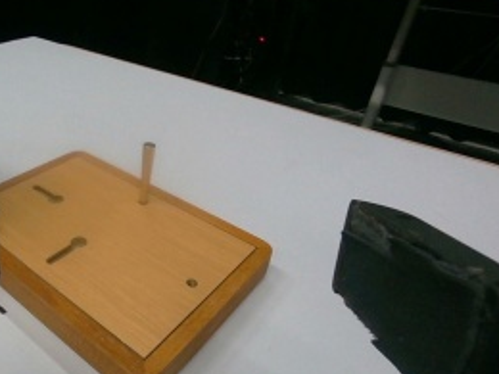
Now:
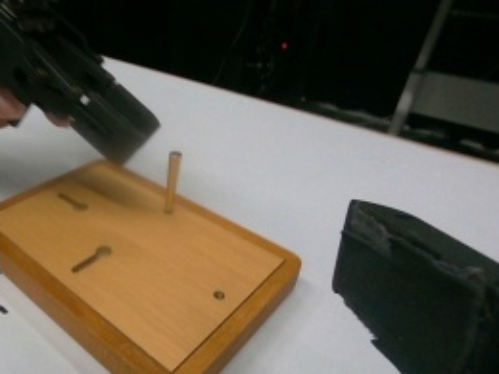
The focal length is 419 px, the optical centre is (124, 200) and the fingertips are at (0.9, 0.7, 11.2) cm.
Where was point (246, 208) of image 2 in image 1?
[220, 198]
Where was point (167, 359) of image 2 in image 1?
[141, 346]
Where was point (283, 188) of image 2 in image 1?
[256, 179]
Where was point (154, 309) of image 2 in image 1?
[128, 298]
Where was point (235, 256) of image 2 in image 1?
[207, 244]
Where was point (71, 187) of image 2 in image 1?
[47, 178]
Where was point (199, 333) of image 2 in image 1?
[171, 320]
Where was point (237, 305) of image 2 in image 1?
[209, 292]
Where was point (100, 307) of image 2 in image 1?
[75, 297]
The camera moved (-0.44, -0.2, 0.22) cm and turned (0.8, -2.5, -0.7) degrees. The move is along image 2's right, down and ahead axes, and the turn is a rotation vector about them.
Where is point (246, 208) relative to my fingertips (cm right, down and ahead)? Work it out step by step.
In image 1: (220, 198)
Lens distortion: small
Corrected for the turn = (220, 198) rotated by (-0.8, 2.5, 0.7) degrees = (239, 205)
Disparity in x = 239 - 246 = -7 px, too small to triangulate
Depth ≈ 31.9 cm
Right of the camera = (x - centre x) × depth / focal length = (246 - 124) × 31.9 / 419 = 9.3 cm
Down from the camera = (y - centre y) × depth / focal length = (208 - 200) × 31.9 / 419 = 0.6 cm
Offset = (right, down, depth) - fingertips = (9.3, 0.6, 31.9) - (0.9, 0.7, 11.2) = (8.4, -0.1, 20.7) cm
Would the fingertips close on that exact spot? no
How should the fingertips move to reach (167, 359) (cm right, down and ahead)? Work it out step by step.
In image 1: (141, 346)
Lens distortion: small
Corrected for the turn = (141, 346) rotated by (-0.8, 2.5, 0.7) degrees = (158, 353)
Disparity in x = 158 - 167 = -9 px, too small to triangulate
Depth ≈ 18.1 cm
Right of the camera = (x - centre x) × depth / focal length = (167 - 124) × 18.1 / 419 = 1.9 cm
Down from the camera = (y - centre y) × depth / focal length = (359 - 200) × 18.1 / 419 = 6.9 cm
Offset = (right, down, depth) - fingertips = (1.9, 6.9, 18.1) - (0.9, 0.7, 11.2) = (1.0, 6.2, 6.9) cm
Would the fingertips close on that exact spot? no
